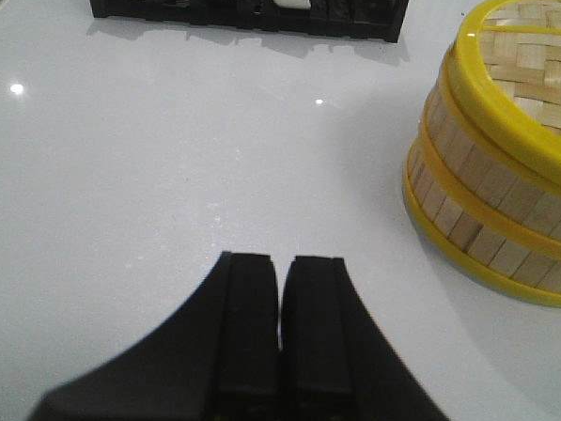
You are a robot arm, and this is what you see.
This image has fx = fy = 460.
What's the range from the camera to point (257, 127)? Reply in plain English. The z-distance from the camera to point (257, 127) is 0.476 m.
What's the range from the camera to point (542, 168)? Reply in plain English. The z-distance from the camera to point (542, 168) is 0.279 m.
What's the range from the camera to point (507, 127)? Reply in plain English. The z-distance from the camera to point (507, 127) is 0.285 m.
